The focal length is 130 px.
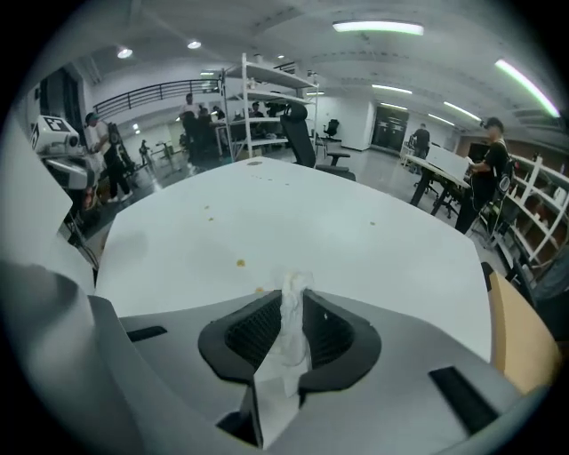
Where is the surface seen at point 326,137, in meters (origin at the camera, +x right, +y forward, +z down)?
(1.621, 5.398, -4.093)

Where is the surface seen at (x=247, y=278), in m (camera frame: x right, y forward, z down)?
(-0.048, 0.139, 0.057)

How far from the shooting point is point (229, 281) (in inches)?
5.31

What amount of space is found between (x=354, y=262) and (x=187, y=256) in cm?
22.1

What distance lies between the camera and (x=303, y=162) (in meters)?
1.06

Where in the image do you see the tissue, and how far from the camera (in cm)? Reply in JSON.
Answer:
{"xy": [292, 324], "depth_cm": 9.6}

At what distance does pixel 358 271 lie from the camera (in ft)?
0.48

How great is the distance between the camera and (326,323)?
0.239 ft

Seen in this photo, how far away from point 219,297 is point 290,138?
1.09 metres

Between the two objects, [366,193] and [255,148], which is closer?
[366,193]

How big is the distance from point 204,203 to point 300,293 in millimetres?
273

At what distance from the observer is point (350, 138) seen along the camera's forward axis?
199.42 inches

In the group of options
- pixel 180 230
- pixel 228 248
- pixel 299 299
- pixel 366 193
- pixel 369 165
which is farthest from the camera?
pixel 369 165

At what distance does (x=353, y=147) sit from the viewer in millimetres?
5289

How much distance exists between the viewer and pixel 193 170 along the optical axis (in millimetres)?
2138

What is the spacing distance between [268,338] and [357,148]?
22.753 feet

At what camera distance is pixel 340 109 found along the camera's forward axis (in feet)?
14.78

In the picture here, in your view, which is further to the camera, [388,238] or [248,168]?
[248,168]
